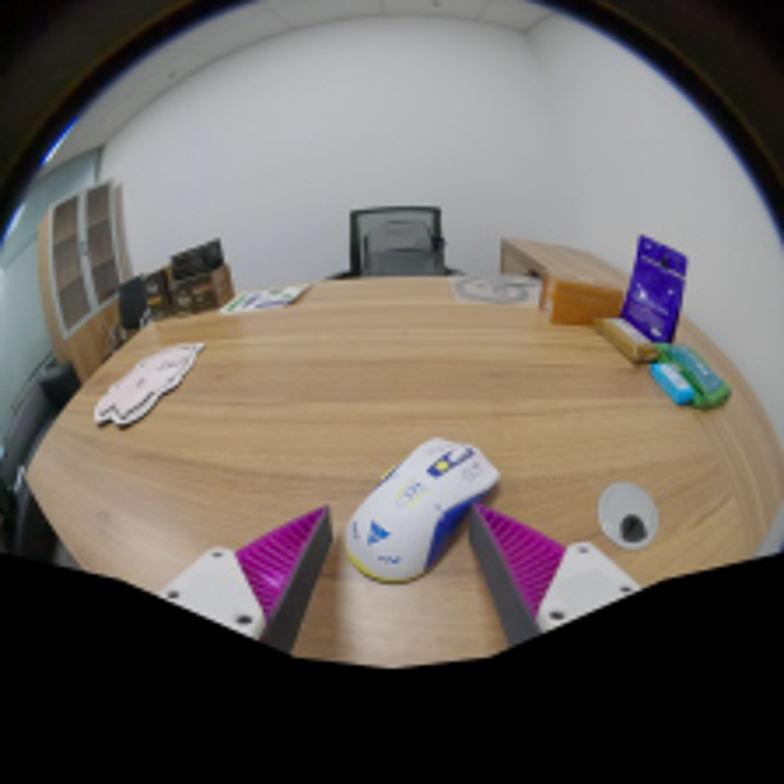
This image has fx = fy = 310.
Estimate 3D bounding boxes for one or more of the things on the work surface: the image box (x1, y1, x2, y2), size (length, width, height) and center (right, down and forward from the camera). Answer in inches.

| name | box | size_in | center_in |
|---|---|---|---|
| white computer mouse | [346, 438, 500, 581] | [4.0, 2.1, 1.8] | [0.7, 3.0, 7.2] |

